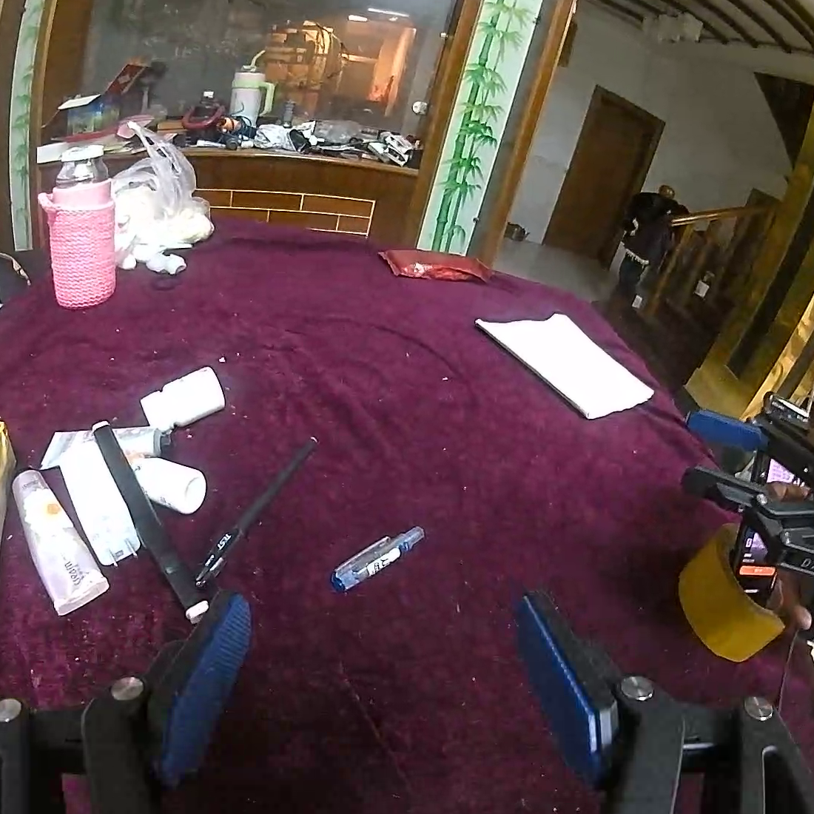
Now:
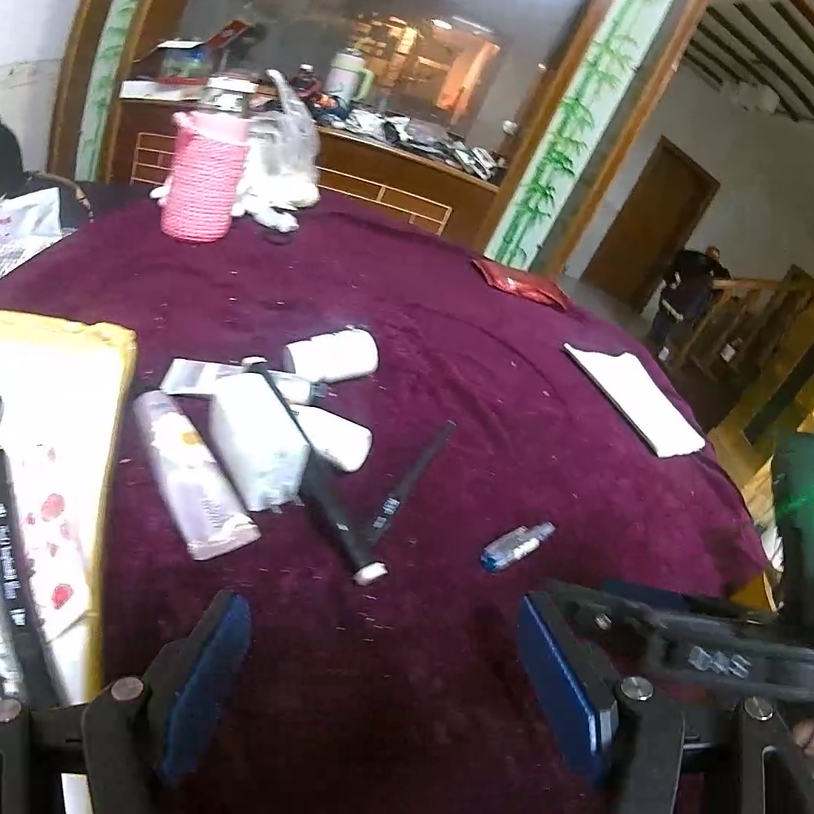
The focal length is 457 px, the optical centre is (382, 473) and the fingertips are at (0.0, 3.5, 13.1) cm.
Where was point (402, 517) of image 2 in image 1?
[244, 549]
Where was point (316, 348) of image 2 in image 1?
[164, 397]
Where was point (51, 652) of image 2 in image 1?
out of view
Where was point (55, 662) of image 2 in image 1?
out of view
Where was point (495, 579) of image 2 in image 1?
[344, 598]
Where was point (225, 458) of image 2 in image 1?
[79, 521]
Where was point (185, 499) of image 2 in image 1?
[50, 564]
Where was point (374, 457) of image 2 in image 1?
[221, 493]
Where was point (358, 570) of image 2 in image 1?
[186, 610]
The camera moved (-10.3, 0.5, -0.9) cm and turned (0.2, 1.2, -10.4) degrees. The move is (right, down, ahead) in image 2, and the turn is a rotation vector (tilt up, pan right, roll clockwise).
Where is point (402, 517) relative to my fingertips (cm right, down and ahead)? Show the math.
Same point in image 1: (244, 549)
Lens distortion: small
Corrected for the turn = (244, 549) rotated by (-0.2, -1.2, 10.4) degrees = (222, 524)
Shift in x = 222 - 402 = -180 px
Pixels from centre = 222 - 382 = -160 px
Depth = (focal length * move right - pixels from centre * move ahead) / shift = (457 * (-10.3) - (-160) * (-0.9)) / (-180) = (-4707.1 - 144) / (-180) = -4851.1 / (-180) = 27.0 cm
Right of the camera = (x - centre x) * depth / focal length = (402 - 382) * 27.0 / 457 = 1.2 cm
Down from the camera = (y - centre y) * depth / focal length = (517 - 473) * 27.0 / 457 = 2.6 cm
From the fingertips = (right, down, depth) - fingertips = (1.2, 2.6, 27.0) - (0.0, 3.5, 13.1) = (1.2, -0.9, 13.9) cm
Would closing now pinch that exact spot? no
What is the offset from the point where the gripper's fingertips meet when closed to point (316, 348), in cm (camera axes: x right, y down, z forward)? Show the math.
Same point in image 1: (164, 397)
Lens distortion: too large to triangulate
Estimated depth: about 29.9 cm
Right of the camera: about -4.5 cm
Down from the camera: about -8.4 cm
From the fingertips = (right, down, depth) - fingertips = (-4.5, -8.4, 29.9) - (0.0, 3.5, 13.1) = (-4.5, -11.9, 16.8) cm
Would closing now pinch that exact spot? no
